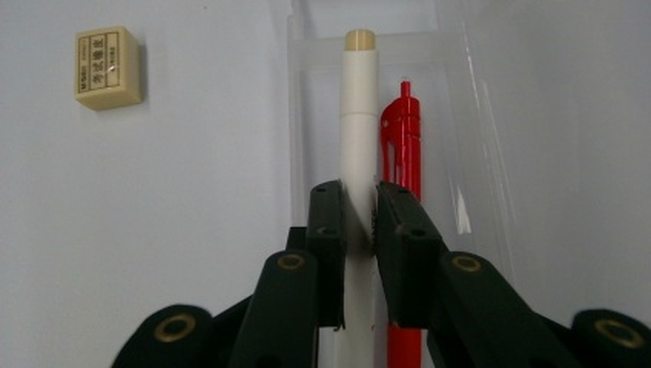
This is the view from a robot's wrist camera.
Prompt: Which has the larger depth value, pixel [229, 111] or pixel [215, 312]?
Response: Pixel [229, 111]

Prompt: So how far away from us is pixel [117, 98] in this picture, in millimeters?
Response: 143 millimetres

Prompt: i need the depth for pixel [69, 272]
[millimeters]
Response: 133 millimetres

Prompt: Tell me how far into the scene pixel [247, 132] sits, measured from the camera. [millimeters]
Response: 145 millimetres

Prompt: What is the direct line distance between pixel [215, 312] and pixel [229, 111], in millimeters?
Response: 84 millimetres

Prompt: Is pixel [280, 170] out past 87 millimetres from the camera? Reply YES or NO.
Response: YES

